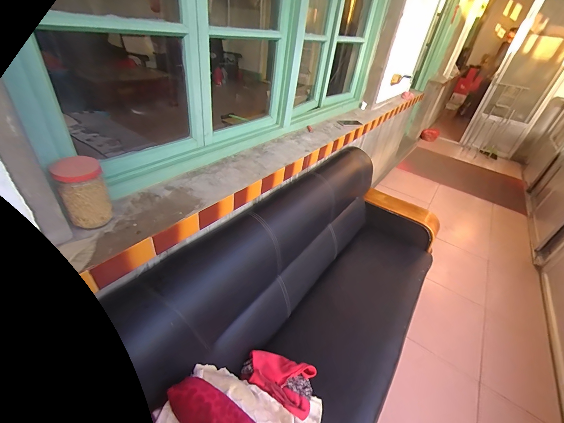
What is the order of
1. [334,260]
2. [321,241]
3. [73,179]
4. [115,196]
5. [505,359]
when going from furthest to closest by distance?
[505,359] → [334,260] → [321,241] → [115,196] → [73,179]

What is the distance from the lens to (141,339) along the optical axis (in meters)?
0.71

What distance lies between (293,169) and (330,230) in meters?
0.47

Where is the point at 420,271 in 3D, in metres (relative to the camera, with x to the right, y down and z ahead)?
(0.878, 0.380, 1.677)

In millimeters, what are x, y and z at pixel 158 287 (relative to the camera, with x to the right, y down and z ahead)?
(-362, 221, 774)

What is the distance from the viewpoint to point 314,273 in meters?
1.48

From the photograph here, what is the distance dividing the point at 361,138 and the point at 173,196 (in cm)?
172.3

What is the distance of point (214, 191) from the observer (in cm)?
93.9

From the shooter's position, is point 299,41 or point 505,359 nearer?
point 299,41

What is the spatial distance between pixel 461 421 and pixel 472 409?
0.10m

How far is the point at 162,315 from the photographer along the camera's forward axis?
0.74 m

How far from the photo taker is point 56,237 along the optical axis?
628 mm

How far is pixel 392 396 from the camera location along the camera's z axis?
153.9 cm

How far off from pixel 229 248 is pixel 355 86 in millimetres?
1832

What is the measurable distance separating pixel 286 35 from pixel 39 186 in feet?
3.51

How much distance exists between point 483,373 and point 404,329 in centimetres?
89.9

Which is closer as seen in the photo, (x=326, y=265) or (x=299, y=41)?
(x=299, y=41)

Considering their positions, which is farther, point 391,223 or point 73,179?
point 391,223

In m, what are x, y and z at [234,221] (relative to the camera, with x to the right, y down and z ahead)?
(-0.188, 0.042, 1.050)

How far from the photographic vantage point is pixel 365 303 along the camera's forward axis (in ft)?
4.49

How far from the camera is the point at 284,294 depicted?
1.23 m

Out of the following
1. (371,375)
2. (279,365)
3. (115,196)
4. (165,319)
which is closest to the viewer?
(165,319)
